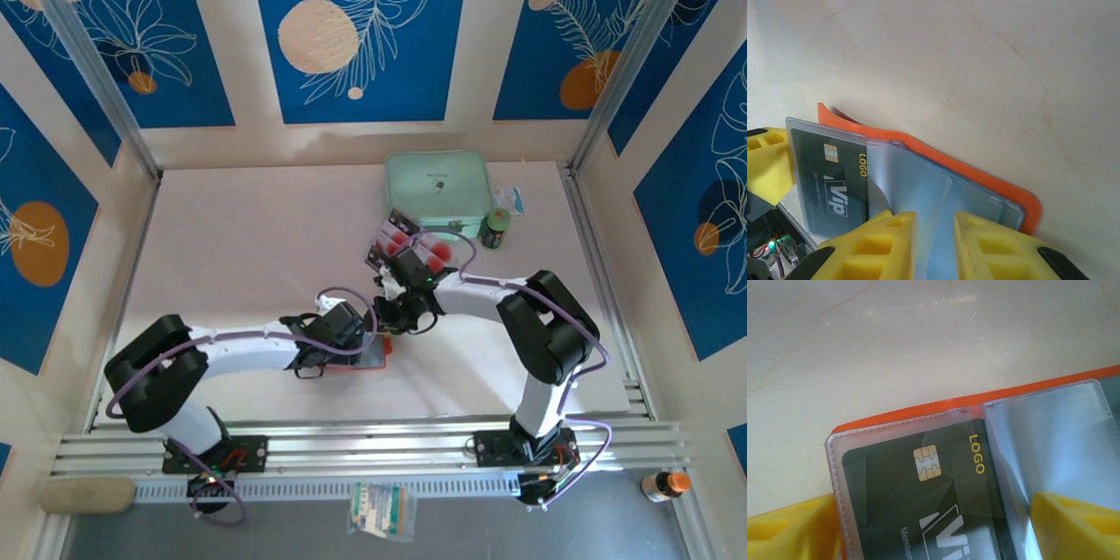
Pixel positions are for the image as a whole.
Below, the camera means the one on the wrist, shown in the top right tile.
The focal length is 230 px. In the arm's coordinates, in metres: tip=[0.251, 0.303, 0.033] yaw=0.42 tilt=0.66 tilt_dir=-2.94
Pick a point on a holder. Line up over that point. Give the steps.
Holder: pixel (968, 195)
Spot straight below the gripper: (955, 204)
Offset right in the picture ≈ 0.006 m
Offset up in the picture ≈ 0.007 m
Picture right, in the arm's axes = (cos(yaw), sin(yaw)) = (cos(0.42), sin(0.42)) = (0.913, 0.408)
Picture up, in the arm's axes = (-sin(yaw), cos(yaw)) = (-0.408, 0.913)
Move = offset right × picture right + offset up × picture up = 0.006 × (0.913, 0.408) + 0.007 × (-0.408, 0.913) = (0.003, 0.009) m
Target = tip + move = (0.251, 0.303) + (0.003, 0.009) = (0.254, 0.312) m
Distance to move = √(0.003² + 0.009²) = 0.009 m
Lined up before moving (within 0.02 m)? 0.009 < 0.02, so yes
